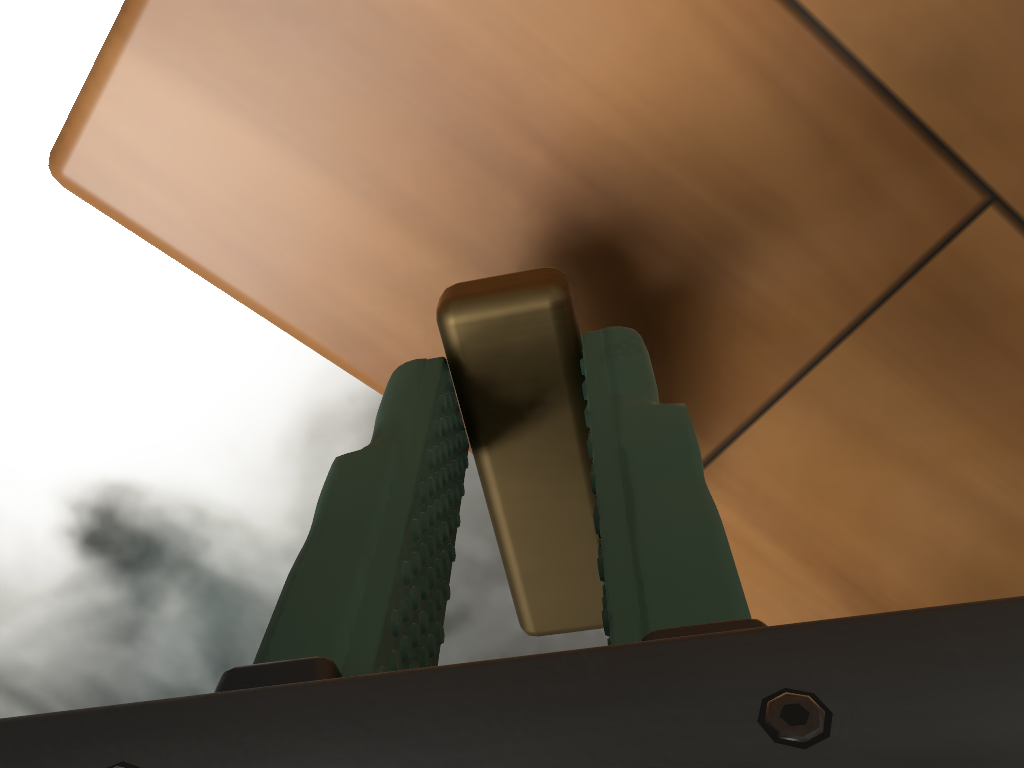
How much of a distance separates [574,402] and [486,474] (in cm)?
2.3

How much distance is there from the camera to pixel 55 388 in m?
0.212

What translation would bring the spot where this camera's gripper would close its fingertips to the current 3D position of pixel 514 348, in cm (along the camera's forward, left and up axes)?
(-1.0, 0.2, 0.7)

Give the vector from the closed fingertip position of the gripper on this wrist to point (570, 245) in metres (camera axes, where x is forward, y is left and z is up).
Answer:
(0.024, -0.010, 0.031)

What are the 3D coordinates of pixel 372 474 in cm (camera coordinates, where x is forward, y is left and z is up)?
(11.7, 2.0, -1.3)

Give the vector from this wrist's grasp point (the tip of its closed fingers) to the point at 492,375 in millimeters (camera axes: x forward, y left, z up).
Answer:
(-7, 5, 3)

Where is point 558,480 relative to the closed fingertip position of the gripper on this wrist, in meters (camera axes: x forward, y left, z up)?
(0.003, -0.007, -0.017)

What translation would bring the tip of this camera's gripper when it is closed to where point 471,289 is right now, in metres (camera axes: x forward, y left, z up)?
(-0.009, 0.009, 0.018)

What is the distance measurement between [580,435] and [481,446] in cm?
1.8

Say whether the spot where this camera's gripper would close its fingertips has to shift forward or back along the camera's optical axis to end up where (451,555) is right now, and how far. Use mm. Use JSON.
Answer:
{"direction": "back", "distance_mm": 26}

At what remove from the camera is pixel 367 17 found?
0.157 m

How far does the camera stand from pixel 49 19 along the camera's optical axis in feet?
0.557

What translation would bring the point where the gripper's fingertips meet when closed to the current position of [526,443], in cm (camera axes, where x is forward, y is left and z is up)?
(-0.1, -0.1, -1.0)

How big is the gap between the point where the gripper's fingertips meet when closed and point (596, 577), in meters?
0.043

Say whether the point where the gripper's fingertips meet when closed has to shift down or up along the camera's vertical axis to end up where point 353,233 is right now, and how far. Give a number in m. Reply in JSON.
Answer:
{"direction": "up", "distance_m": 0.033}

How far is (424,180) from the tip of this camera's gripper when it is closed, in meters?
0.051

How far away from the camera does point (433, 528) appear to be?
120mm

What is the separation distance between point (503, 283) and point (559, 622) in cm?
7.5

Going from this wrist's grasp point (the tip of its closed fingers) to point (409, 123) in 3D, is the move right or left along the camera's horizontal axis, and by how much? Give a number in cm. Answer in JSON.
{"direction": "left", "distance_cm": 2.3}

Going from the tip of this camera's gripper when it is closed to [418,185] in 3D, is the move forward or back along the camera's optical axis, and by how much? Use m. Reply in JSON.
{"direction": "forward", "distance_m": 0.019}
